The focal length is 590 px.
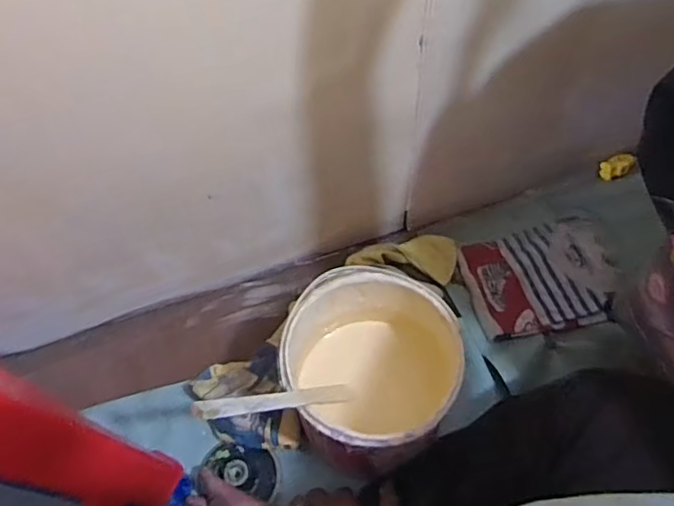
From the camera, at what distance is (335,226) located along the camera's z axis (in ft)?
2.619

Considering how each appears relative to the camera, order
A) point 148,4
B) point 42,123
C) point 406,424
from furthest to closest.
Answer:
1. point 406,424
2. point 42,123
3. point 148,4

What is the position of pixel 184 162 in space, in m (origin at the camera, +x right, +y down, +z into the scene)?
(-0.169, -0.100, 0.652)

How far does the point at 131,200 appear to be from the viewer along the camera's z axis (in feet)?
2.205

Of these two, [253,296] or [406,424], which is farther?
[253,296]

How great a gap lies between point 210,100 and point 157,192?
0.143 meters

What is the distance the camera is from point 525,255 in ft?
2.784

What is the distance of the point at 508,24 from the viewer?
64.1 centimetres

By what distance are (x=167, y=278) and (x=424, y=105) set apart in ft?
1.324

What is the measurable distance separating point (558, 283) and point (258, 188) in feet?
1.429

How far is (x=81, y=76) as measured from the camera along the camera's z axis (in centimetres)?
52.1

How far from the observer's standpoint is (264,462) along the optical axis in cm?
69.2

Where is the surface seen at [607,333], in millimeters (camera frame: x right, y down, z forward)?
(349, 104, 758)

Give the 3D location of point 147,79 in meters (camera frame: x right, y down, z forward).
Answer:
(-0.177, -0.162, 0.549)

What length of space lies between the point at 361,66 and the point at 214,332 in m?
0.424

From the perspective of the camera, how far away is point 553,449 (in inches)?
23.16

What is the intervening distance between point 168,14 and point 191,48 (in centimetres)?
3.9

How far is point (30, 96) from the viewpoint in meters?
0.517

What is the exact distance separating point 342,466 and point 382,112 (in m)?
0.416

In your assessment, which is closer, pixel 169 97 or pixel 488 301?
pixel 169 97

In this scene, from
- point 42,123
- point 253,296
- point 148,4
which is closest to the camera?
point 148,4

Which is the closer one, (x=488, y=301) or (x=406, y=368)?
(x=406, y=368)

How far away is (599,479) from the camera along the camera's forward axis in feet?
1.831
